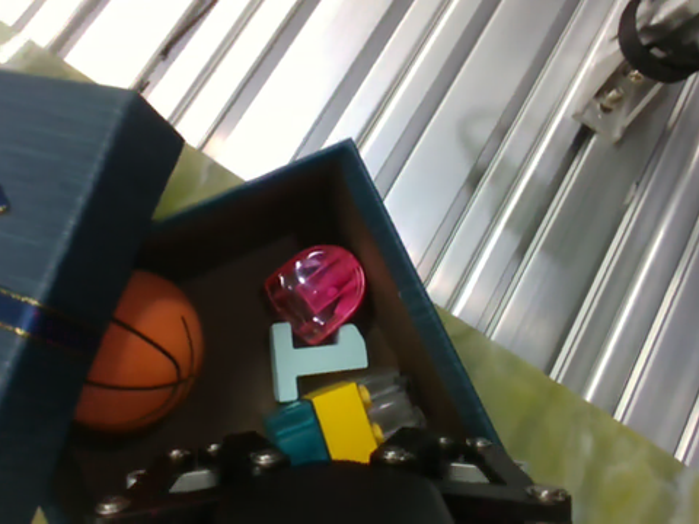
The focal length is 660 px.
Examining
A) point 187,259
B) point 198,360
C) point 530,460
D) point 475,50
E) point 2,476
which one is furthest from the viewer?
point 475,50

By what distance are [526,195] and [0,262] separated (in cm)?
24.7

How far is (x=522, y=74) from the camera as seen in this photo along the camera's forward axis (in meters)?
0.355

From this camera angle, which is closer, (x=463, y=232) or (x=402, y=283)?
(x=402, y=283)

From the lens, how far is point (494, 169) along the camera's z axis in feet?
1.117

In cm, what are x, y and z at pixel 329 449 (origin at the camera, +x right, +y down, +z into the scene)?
(-0.8, 7.4, 26.0)

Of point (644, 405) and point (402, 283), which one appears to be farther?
point (644, 405)

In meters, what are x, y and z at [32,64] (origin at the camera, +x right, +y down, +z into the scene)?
(-0.143, -0.089, 0.296)

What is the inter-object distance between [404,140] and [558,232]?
0.306ft

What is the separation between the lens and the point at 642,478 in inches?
12.83

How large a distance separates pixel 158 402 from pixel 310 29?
0.199m

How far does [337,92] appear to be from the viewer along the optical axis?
328 millimetres

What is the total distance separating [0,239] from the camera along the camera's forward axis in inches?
7.74

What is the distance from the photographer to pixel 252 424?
0.940 feet

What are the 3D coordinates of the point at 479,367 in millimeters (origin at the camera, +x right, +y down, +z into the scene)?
(62, 51, 317)

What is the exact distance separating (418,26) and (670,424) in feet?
0.791

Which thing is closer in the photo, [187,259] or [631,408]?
[187,259]

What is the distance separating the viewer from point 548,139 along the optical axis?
1.151 feet

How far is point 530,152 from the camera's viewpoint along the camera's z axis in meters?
0.347

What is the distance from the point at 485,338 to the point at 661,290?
10.5 centimetres

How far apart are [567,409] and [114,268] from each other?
22.5 cm

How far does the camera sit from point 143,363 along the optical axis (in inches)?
8.98

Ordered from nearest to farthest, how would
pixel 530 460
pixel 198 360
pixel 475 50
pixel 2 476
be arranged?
pixel 2 476 < pixel 198 360 < pixel 530 460 < pixel 475 50
